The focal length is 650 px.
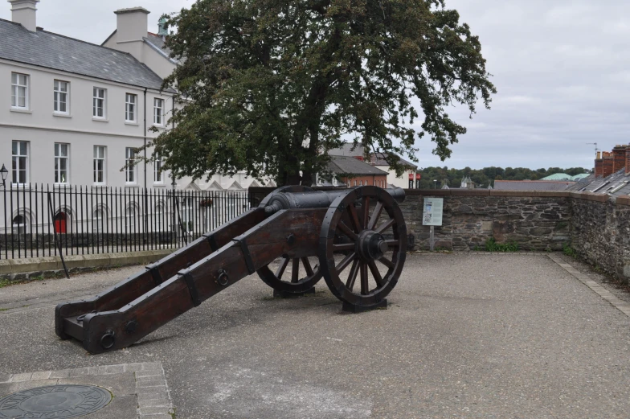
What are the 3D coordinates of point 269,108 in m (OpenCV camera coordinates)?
(-1.00, -2.21, 14.20)

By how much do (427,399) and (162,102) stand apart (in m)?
35.3

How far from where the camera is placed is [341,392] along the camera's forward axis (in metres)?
5.11

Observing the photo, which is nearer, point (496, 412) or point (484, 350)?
point (496, 412)

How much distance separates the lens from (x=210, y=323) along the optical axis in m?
7.55

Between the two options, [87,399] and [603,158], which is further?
[603,158]

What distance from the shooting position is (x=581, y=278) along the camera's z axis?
37.5 ft

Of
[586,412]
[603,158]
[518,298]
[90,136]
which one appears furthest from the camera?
[90,136]

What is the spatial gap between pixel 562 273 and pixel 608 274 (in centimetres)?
84

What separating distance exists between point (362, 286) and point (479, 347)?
6.95 ft

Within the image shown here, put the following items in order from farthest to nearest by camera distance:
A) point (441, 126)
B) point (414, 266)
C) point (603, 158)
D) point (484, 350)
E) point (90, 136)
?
point (90, 136), point (603, 158), point (441, 126), point (414, 266), point (484, 350)

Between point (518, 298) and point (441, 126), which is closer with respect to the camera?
point (518, 298)

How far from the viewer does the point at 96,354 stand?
19.8ft

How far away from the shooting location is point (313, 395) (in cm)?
503

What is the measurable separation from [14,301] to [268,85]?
7530 millimetres

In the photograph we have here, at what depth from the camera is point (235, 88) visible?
14.0m

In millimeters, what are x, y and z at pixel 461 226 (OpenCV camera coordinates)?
(3598, 414, 15828)

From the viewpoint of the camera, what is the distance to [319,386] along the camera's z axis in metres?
5.24

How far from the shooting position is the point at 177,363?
19.3 feet

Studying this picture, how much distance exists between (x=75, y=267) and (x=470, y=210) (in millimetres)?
9214

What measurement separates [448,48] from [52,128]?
22381mm

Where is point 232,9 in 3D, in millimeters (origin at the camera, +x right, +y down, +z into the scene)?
(-1989, -4832, 15578)

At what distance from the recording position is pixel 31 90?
2955cm
